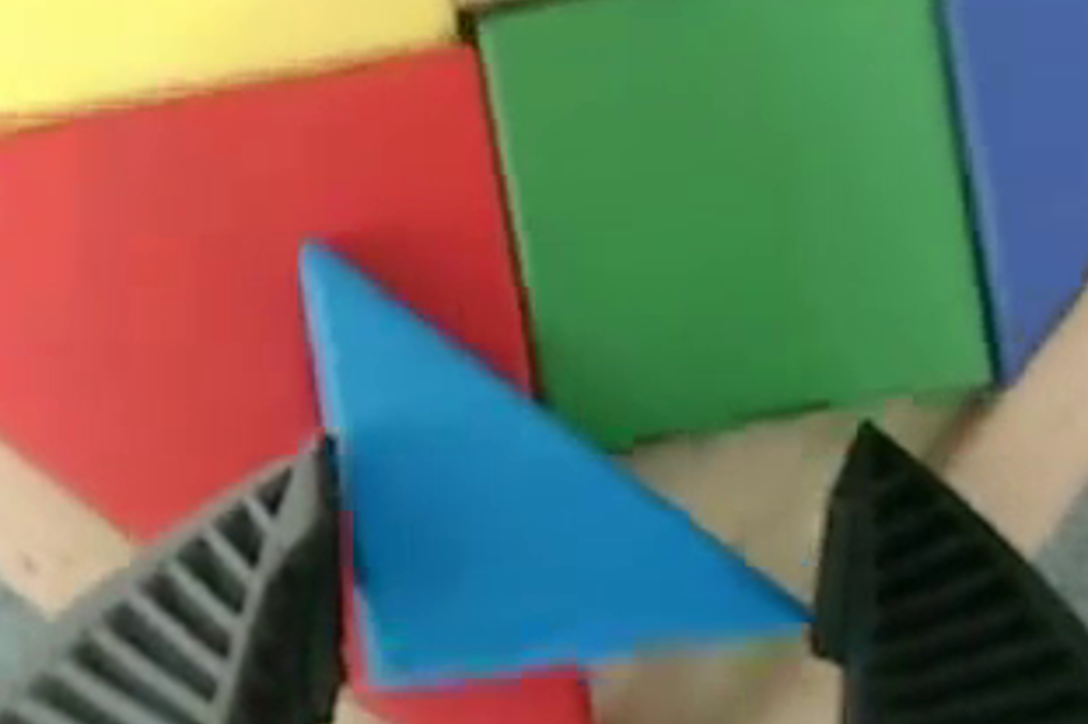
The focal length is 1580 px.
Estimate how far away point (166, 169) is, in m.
0.123
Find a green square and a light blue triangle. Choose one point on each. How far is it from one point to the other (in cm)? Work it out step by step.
Green square: pixel (732, 183), depth ~ 12.1 cm
Light blue triangle: pixel (491, 536), depth ~ 11.9 cm
Gap across the image ~ 3.2 cm
Depth gap = 12.1 - 11.9 = 0.2 cm
Straight-line distance = sqrt(gap across the image**2 + depth gap**2) = sqrt(3.2**2 + 0.2**2) = 3.2 cm
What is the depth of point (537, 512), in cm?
11.8
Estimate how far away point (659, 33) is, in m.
0.120
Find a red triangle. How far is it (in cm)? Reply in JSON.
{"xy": [106, 292], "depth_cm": 12.4}
